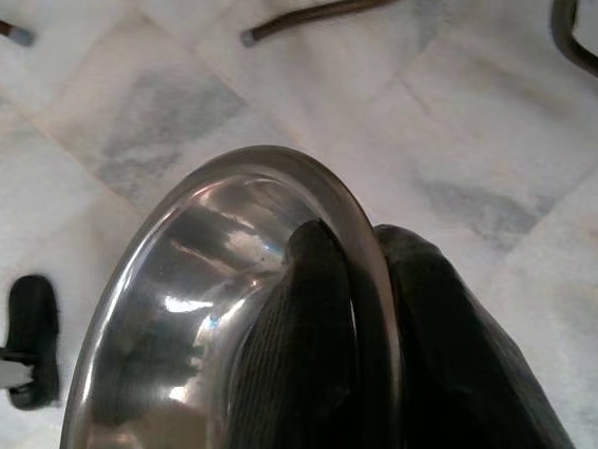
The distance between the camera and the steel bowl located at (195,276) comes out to 16.4 centimeters.
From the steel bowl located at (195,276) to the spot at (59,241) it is 60.3 centimeters.
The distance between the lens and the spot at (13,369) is 56.2 centimeters.
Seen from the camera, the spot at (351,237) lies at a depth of 8.2 centimeters.
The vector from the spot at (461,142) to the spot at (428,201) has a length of 11.2 centimeters.
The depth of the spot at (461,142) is 69.0 centimeters.
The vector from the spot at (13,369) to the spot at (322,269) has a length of 64.9 centimeters.
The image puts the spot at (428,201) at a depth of 68.4 centimeters.
